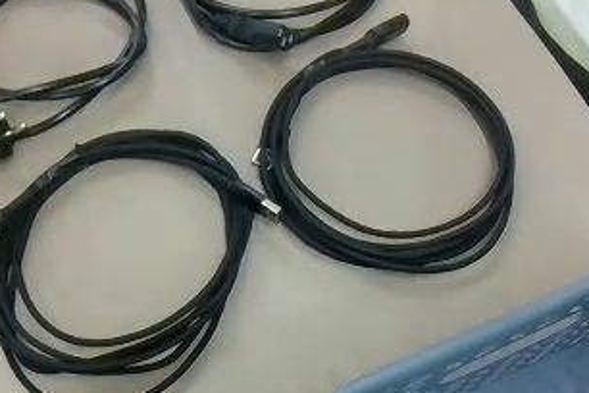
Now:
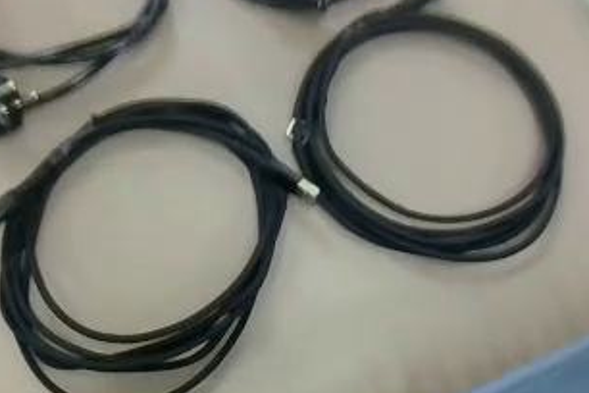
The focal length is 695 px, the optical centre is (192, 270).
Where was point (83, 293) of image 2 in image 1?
[65, 304]
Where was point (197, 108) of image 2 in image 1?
[171, 138]
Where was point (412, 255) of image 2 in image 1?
[370, 267]
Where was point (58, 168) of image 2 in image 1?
[44, 192]
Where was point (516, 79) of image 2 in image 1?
[469, 108]
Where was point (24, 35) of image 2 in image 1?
[15, 74]
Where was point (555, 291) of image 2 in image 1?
[509, 299]
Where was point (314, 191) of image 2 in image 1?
[277, 209]
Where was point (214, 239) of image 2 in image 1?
[185, 256]
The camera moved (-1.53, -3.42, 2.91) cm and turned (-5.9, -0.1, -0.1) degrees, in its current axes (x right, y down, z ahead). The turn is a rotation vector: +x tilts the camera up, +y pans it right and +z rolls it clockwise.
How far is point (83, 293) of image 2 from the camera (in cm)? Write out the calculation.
Same point in image 1: (65, 304)
Lens distortion: small
Without the rotation = (65, 304) rotated by (5.9, 0.1, 0.1) degrees = (66, 232)
Parallax in y = 232 - 293 = -61 px
Pixels from centre = 232 - 270 = -38 px
Depth = (focal length * move down - pixels from centre * move ahead) / parallax = (695 * (-3.42) - (-38) * 2.91) / (-61) = (-2376.9 - (-110.58)) / (-61) = -2266.32 / (-61) = 37.2 cm
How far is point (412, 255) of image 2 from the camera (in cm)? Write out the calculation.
Same point in image 1: (370, 267)
Lens distortion: too large to triangulate
Depth by eye ≈ 37.3 cm
